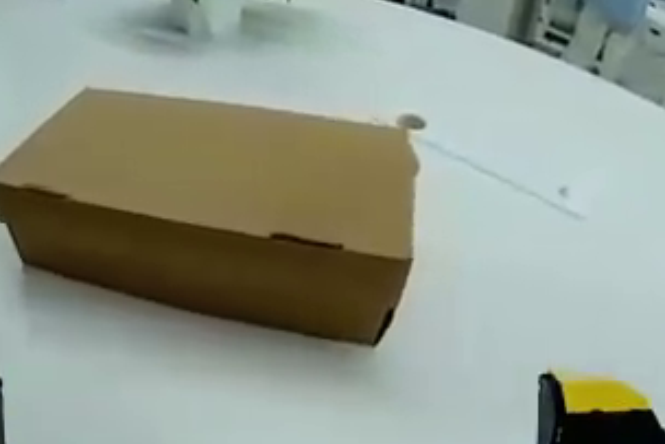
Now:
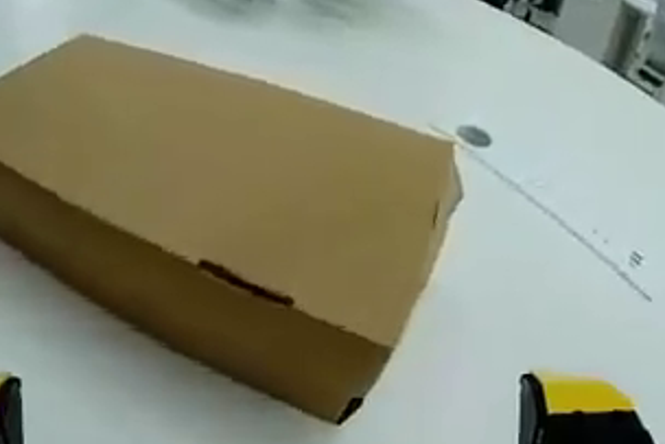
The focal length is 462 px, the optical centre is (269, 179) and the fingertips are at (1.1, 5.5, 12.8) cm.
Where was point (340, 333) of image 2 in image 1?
[375, 260]
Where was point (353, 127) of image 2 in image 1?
[317, 127]
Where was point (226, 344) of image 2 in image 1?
[283, 298]
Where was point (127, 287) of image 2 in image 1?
[183, 279]
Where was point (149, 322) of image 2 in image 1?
[203, 304]
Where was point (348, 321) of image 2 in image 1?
[377, 250]
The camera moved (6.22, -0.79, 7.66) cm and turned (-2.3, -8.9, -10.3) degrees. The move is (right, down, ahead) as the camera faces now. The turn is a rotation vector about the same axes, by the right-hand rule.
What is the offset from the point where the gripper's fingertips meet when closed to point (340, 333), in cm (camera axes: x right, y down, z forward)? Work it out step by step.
In image 1: (375, 260)
Lens distortion: small
Without the rotation = (375, 260) rotated by (2.3, 8.9, 10.3) degrees = (437, 269)
Shift in x = 437 - 340 = 97 px
Pixels from centre = 437 - 269 = 168 px
Depth = (focal length · move right - pixels from centre · move ahead) / shift = (462 · 6.22 - 168 · 7.66) / 97 = (2873.64 - 1286.88) / 97 = 1586.76 / 97 = 16.4 cm
Right of the camera ≈ 2.6 cm
Down from the camera ≈ 5.7 cm
From the fingertips = (right, down, depth) - fingertips = (2.6, 5.7, 16.4) - (1.1, 5.5, 12.8) = (1.5, 0.2, 3.6) cm
If I closed now, would that point be between the fingertips? no
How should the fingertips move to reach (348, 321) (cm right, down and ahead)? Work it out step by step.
In image 1: (377, 250)
Lens distortion: small
Without the rotation = (377, 250) rotated by (2.3, 8.9, 10.3) degrees = (441, 260)
Shift in x = 441 - 348 = 93 px
Pixels from centre = 441 - 269 = 172 px
Depth = (focal length · move right - pixels from centre · move ahead) / shift = (462 · 6.22 - 172 · 7.66) / 93 = (2873.64 - 1317.52) / 93 = 1556.12 / 93 = 16.7 cm
Right of the camera ≈ 3.0 cm
Down from the camera ≈ 5.4 cm
From the fingertips = (right, down, depth) - fingertips = (3.0, 5.4, 16.7) - (1.1, 5.5, 12.8) = (1.9, -0.1, 3.9) cm
If I closed now, would that point be between the fingertips? no
